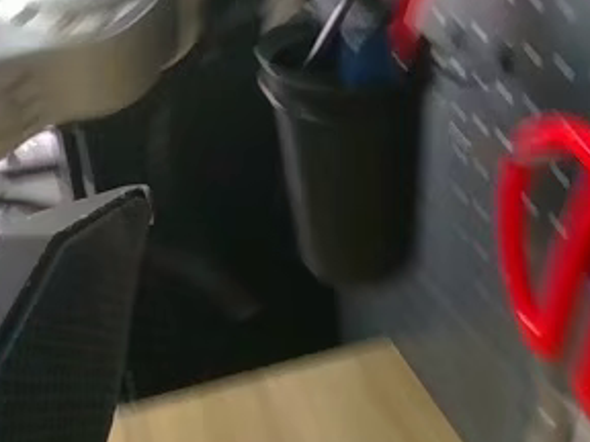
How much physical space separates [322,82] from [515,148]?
0.10m

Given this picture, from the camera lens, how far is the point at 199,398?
1.976ft

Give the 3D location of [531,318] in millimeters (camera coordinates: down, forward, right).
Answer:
(41, 337, 100)

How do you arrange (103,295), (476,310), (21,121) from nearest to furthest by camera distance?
(103,295) → (21,121) → (476,310)

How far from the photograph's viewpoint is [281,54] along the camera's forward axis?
13.83 inches

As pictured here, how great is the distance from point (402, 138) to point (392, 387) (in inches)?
10.88

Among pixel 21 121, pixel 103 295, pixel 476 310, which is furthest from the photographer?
pixel 476 310

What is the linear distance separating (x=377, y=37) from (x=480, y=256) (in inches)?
6.23

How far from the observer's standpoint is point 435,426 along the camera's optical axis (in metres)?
0.55

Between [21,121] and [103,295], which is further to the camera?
[21,121]

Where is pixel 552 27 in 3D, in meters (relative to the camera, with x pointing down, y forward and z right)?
(-0.079, 0.317, 0.105)

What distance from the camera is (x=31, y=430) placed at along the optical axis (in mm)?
75

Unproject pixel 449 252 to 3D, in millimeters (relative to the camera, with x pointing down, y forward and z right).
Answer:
(19, 484, 94)

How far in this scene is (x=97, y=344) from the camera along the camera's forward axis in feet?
0.29

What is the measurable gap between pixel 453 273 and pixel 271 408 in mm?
177

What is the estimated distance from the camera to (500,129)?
379 mm

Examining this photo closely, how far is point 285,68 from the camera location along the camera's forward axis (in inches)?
13.71

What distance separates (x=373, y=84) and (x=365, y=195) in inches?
2.19

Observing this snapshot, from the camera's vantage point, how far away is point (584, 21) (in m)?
0.29

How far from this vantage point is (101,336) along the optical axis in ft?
0.30

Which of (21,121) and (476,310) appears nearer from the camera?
(21,121)

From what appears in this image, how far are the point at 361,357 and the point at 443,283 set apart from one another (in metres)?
0.14
